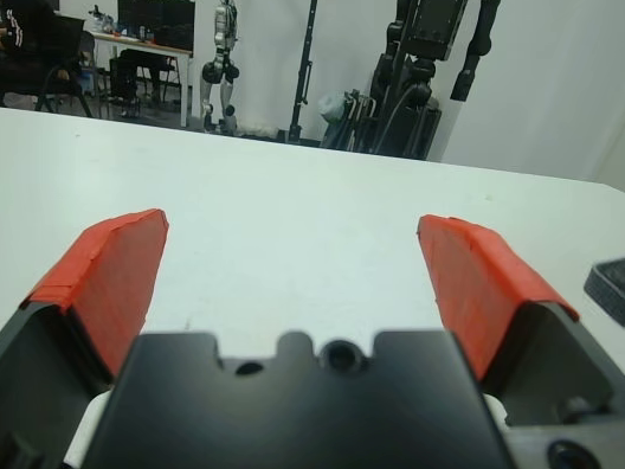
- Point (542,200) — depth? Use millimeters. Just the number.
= 706
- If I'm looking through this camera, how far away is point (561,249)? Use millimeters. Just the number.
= 476
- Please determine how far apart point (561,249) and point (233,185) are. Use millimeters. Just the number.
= 428
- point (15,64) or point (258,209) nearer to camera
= point (258,209)
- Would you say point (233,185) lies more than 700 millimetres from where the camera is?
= no
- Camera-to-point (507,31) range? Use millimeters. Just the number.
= 2706
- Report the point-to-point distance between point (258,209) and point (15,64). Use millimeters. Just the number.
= 2305
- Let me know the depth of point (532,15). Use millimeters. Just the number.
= 2678
